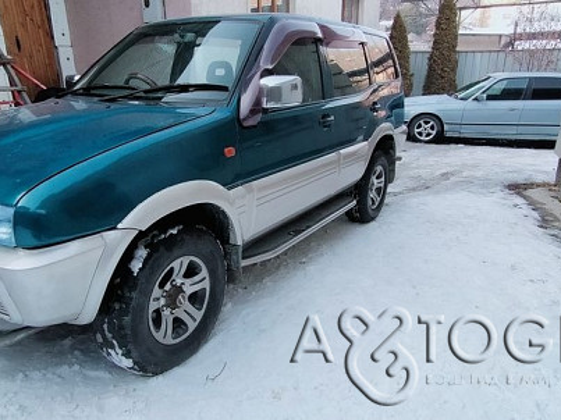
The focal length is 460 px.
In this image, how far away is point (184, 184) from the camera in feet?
7.31

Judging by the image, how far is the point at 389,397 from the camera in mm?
2310

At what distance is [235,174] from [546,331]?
82.7 inches

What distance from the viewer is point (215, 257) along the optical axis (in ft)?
8.26

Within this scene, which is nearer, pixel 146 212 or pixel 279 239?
pixel 146 212

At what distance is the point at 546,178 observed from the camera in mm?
6837

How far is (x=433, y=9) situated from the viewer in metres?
25.3

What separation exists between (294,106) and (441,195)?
3366mm

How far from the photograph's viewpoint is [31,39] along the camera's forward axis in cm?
644

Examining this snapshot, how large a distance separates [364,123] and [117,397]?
299 centimetres

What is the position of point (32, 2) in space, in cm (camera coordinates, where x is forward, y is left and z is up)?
(637, 354, 297)

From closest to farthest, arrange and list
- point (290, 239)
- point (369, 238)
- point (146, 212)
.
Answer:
point (146, 212)
point (290, 239)
point (369, 238)

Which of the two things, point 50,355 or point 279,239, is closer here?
point 50,355

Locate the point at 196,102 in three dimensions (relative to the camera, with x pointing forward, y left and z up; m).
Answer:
(2.62, 0.49, 0.62)

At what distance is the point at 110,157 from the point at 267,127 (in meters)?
1.15

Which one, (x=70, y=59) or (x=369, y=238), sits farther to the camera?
(x=70, y=59)

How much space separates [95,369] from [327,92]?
2489mm

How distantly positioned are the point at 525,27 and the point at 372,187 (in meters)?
15.0

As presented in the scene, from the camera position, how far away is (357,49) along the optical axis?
13.7ft

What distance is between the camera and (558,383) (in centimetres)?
244

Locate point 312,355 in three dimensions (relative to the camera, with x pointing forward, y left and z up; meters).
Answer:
(2.59, -0.17, -0.81)

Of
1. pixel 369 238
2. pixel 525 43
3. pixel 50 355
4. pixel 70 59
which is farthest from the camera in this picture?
pixel 525 43

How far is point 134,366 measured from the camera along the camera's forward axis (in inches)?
86.6
